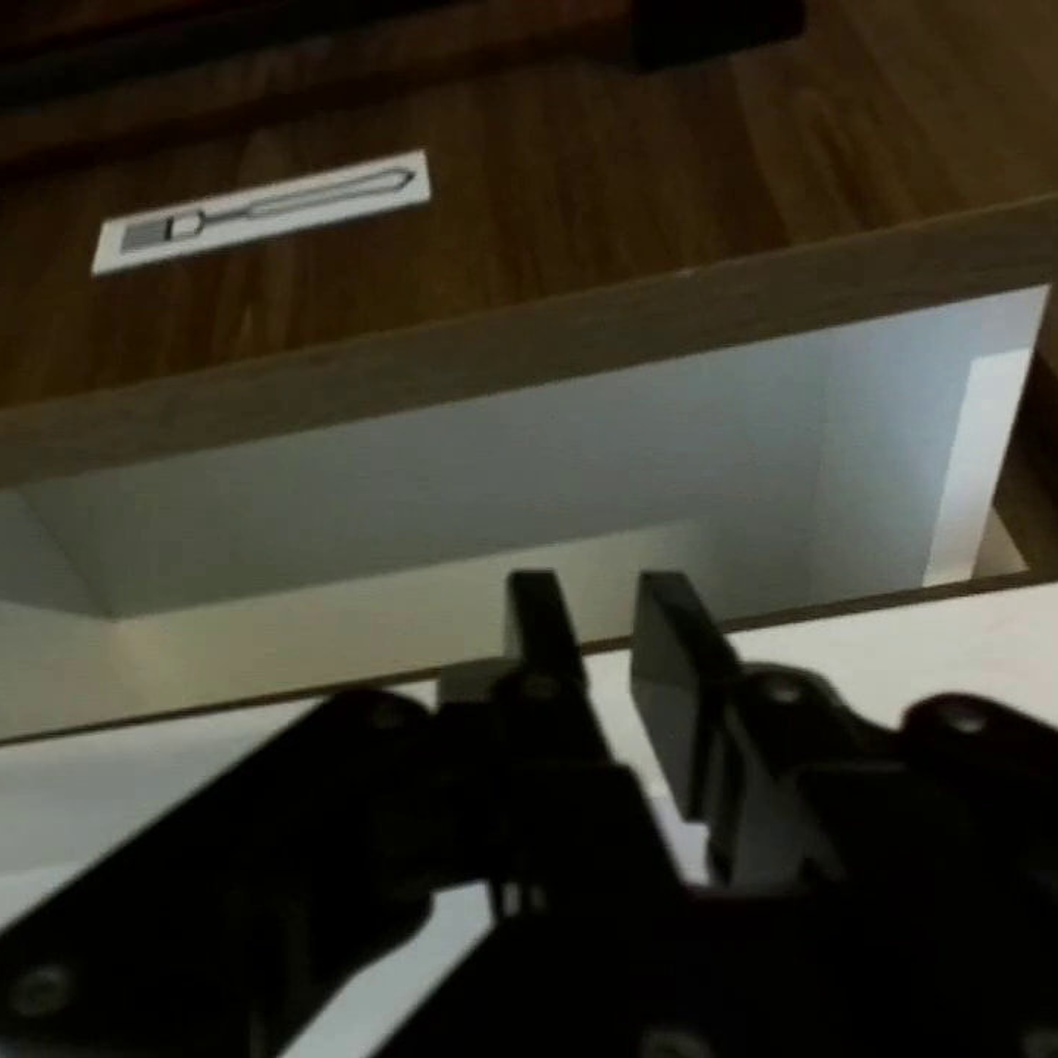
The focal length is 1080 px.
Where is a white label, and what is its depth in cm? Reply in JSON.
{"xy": [262, 213], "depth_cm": 22.6}
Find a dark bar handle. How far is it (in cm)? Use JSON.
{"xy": [144, 60], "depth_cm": 22.2}
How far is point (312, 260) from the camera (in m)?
0.211
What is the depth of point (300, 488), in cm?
37.6
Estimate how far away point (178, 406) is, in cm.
20.2
